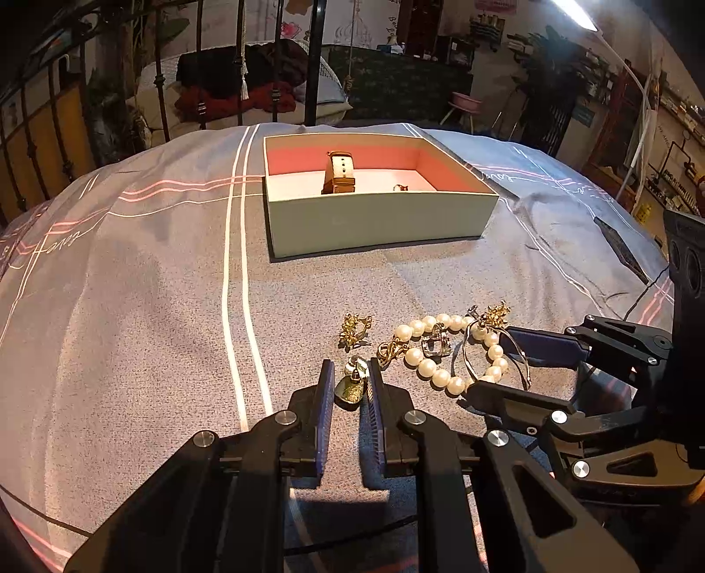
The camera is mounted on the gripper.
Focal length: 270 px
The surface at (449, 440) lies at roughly 67 millimeters from the camera.
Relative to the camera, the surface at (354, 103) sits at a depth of 1954 millimeters.
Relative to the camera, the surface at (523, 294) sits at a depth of 187 millimeters.
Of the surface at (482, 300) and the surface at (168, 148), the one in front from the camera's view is the surface at (482, 300).
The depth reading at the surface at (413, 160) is 315 millimeters.
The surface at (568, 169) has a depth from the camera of 532 millimeters.
